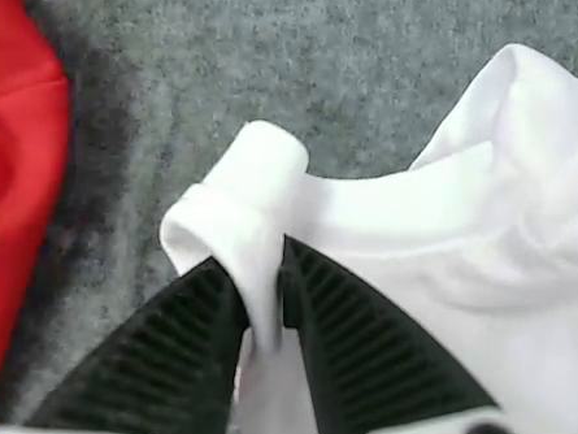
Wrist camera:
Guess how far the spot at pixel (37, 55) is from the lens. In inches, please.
Around 6 in.
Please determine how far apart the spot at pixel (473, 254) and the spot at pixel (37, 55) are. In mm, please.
Looks like 119 mm.
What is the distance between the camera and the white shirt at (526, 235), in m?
Around 0.14 m.
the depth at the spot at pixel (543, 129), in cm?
Depth: 15 cm.
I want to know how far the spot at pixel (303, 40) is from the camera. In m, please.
It's roughly 0.16 m from the lens.
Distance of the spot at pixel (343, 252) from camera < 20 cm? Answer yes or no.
Yes.
